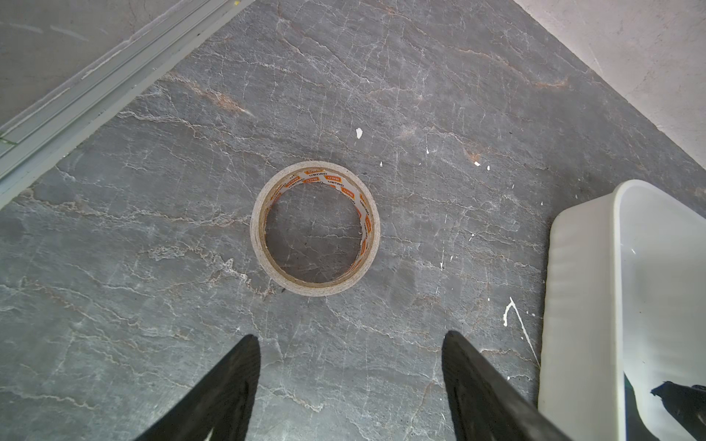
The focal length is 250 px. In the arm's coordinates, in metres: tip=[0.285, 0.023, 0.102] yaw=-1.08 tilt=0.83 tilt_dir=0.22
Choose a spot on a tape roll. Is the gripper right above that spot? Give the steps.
Tape roll: at (310, 172)
Spot straight below the gripper: (316, 329)
Error right in the picture ≈ -0.013 m
Error up in the picture ≈ 0.105 m
Picture right, in the arm's axes = (cos(yaw), sin(yaw)) = (cos(-1.08), sin(-1.08)) = (0.471, -0.882)
Picture up, in the arm's axes = (-sin(yaw), cos(yaw)) = (0.882, 0.471)
Move = error right * picture right + error up * picture up = -0.013 * (0.471, -0.882) + 0.105 * (0.882, 0.471) = (0.086, 0.061) m
Target = tip + move = (0.285, 0.023) + (0.086, 0.061) = (0.371, 0.084) m
Length of the move = sqrt(0.086^2 + 0.061^2) = 0.105 m
Lined up (within 0.02 m)? 0.105 >= 0.02, so no
